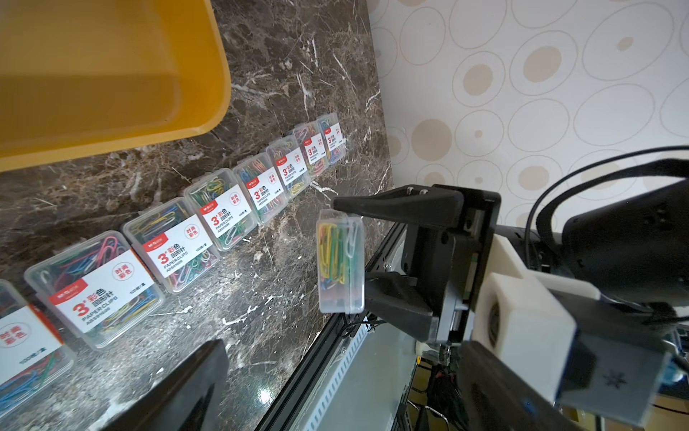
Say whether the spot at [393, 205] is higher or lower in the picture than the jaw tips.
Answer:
Higher
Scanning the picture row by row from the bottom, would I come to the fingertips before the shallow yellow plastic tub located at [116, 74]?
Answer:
Yes
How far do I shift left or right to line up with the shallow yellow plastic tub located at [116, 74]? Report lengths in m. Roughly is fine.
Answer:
Left 0.18 metres
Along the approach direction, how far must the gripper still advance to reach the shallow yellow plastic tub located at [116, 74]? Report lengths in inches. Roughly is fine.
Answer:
6 inches
